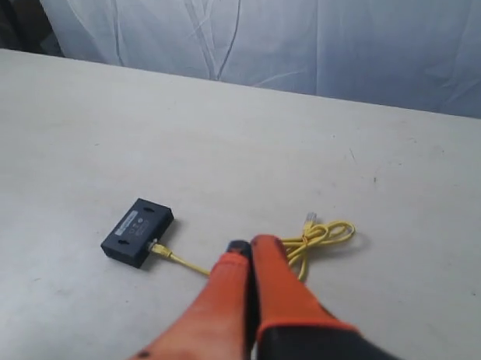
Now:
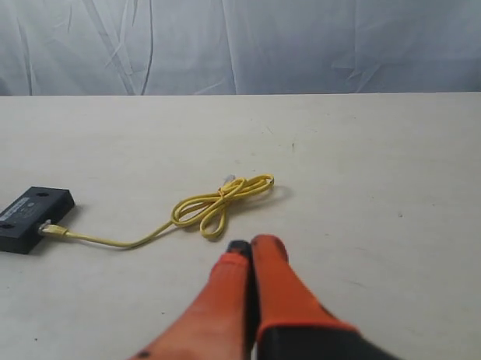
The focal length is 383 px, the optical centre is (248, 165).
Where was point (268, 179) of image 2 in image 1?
[349, 229]
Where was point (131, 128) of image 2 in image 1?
[216, 128]
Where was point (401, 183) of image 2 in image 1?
[479, 253]
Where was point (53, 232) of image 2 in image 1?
[160, 253]
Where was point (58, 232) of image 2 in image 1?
[164, 254]
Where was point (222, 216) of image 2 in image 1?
[304, 262]
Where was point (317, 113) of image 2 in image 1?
[402, 139]
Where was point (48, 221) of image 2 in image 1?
[155, 241]
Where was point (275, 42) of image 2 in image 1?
[368, 39]
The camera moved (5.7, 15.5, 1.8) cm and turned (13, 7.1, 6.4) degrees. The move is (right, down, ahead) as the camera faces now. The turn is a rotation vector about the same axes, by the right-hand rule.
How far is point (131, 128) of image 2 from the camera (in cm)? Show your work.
Same point in image 1: (216, 128)
Lens distortion: small
Without the rotation = (216, 128) rotated by (-13, -7.1, -6.4) degrees = (168, 222)
Parallax in y = 222 - 128 = 94 px
Pixels from centre = 222 - 165 = 57 px
Depth = (focal length * move down - pixels from centre * move ahead) / parallax = (383 * 15.5 - 57 * 1.8) / 94 = (5936.5 - 102.6) / 94 = 5833.9 / 94 = 62.1 cm
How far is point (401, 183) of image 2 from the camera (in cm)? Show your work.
Same point in image 1: (479, 253)
Lens distortion: small
Without the rotation = (479, 253) rotated by (-13, -7.1, -6.4) degrees = (445, 317)
Parallax in y = 317 - 183 = 134 px
Pixels from centre = 317 - 165 = 152 px
Depth = (focal length * move down - pixels from centre * move ahead) / parallax = (383 * 15.5 - 152 * 1.8) / 134 = (5936.5 - 273.6) / 134 = 5662.9 / 134 = 42.3 cm
